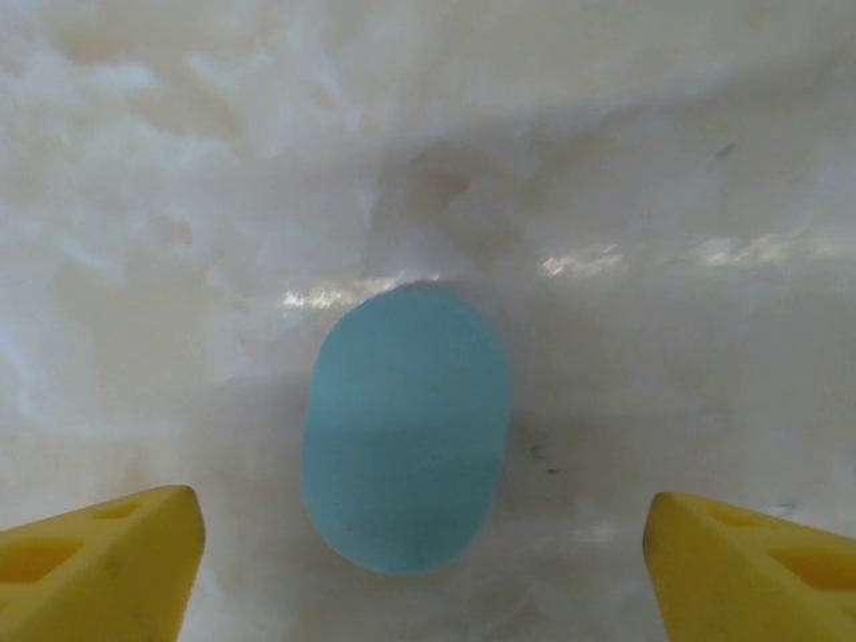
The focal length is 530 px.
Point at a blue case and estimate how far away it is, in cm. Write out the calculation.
Location: (404, 431)
Edges: (383, 573), (429, 289)
Apparent size = sqrt((429 - 383)^2 + (573 - 289)^2) = 288 px
Physical size: about 6.0 cm
Depth = focal length * physical size / apparent size = 530 * 6.0 / 288 = 11.0 cm
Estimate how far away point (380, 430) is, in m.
0.10
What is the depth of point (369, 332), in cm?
10.3
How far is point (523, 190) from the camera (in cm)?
12.1
